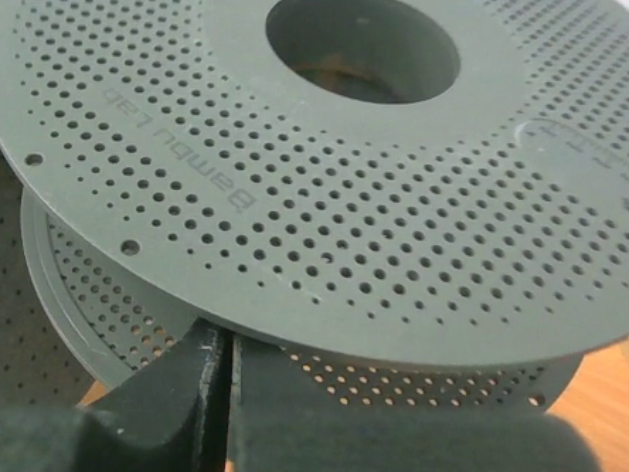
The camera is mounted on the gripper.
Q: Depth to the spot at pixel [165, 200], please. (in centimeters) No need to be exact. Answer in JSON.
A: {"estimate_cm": 12}
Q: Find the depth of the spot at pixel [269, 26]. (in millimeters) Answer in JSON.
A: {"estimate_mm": 175}
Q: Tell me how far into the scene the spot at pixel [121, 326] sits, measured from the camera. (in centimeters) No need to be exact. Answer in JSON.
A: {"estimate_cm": 16}
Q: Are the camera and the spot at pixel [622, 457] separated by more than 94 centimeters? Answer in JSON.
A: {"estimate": false}
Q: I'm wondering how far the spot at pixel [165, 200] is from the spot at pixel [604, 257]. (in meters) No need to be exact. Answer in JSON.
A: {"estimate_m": 0.10}
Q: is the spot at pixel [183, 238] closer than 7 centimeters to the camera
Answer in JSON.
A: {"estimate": false}
